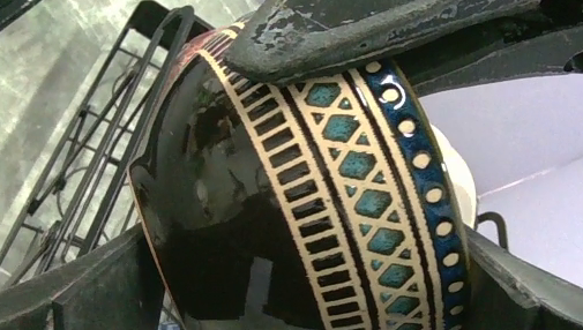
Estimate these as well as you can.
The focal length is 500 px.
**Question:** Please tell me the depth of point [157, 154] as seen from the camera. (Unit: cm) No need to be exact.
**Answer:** Point [157, 154] sits about 12 centimeters away.

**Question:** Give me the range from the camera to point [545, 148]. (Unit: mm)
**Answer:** Estimated at 813 millimeters.

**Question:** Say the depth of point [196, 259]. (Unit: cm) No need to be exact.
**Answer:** Maybe 11 centimeters.

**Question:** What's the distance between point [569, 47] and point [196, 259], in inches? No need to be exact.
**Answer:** I get 4 inches.

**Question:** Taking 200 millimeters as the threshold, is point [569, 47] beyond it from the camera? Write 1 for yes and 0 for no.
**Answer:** 0

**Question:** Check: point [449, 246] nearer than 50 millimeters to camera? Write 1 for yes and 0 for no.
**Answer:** 0

